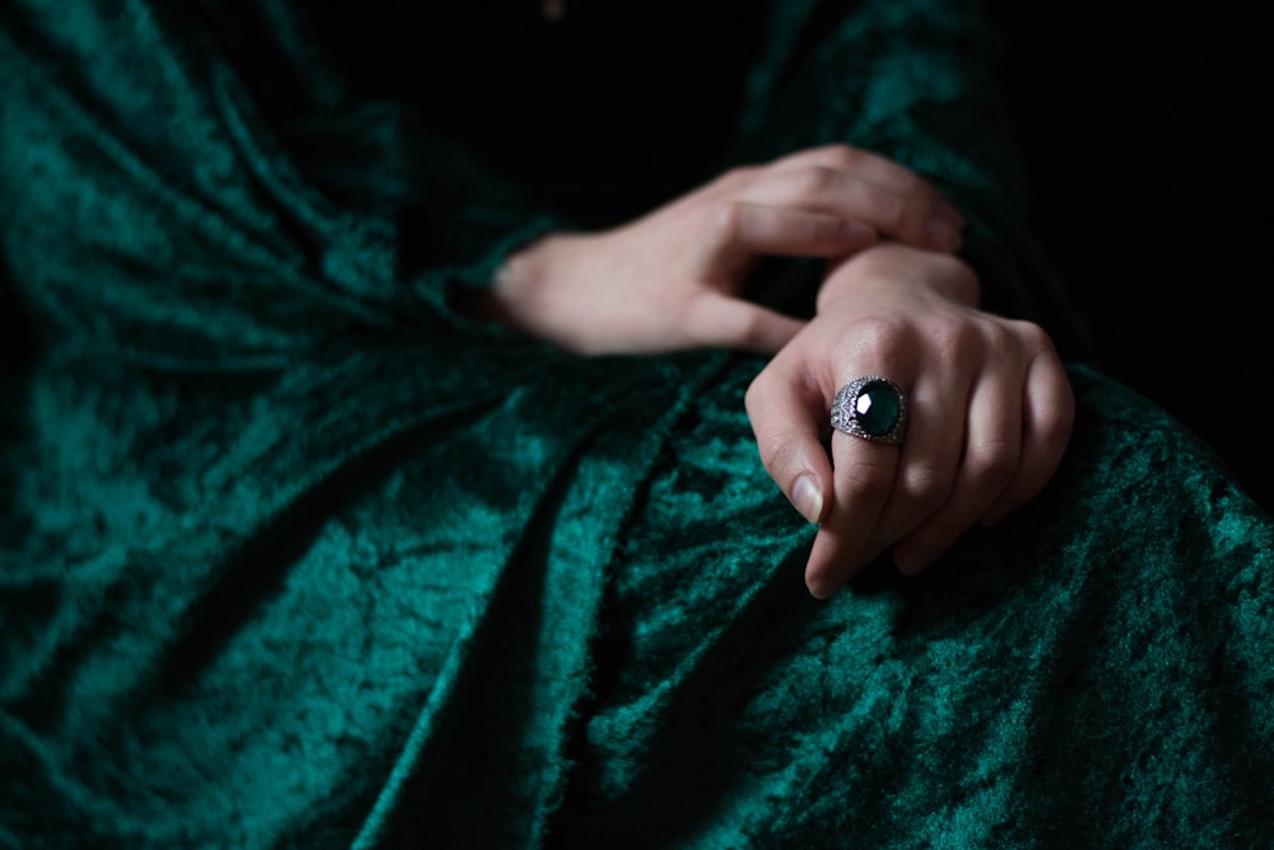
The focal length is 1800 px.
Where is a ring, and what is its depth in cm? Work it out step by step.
Location: (870, 409)
Opposite edges: (832, 402), (906, 416)
Apparent size = √((906 − 832)² + (416 − 402)²) = 75 px
Physical size ≈ 2.3 cm
Depth = focal length × physical size ÷ apparent size = 1800 × 2.3 ÷ 75 = 55.2 cm
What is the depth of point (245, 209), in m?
0.732
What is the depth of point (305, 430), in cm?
66.6
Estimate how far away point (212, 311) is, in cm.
72.8
